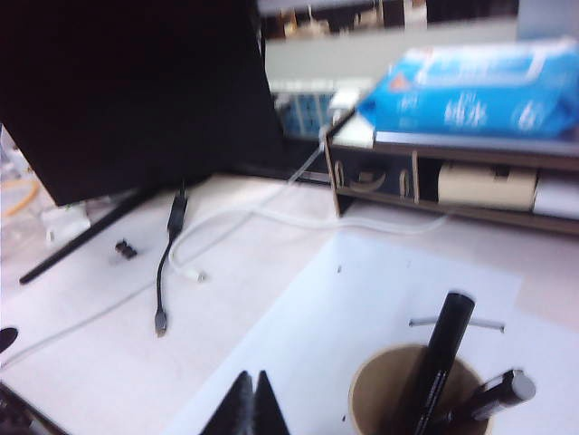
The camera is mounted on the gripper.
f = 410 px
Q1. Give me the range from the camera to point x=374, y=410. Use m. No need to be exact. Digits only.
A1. 0.26

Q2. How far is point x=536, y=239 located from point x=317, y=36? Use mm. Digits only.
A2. 450

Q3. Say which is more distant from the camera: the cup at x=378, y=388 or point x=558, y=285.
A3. point x=558, y=285

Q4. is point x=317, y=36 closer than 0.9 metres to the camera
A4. Yes

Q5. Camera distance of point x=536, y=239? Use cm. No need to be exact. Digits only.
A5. 44

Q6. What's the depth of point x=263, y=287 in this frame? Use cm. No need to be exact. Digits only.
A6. 46

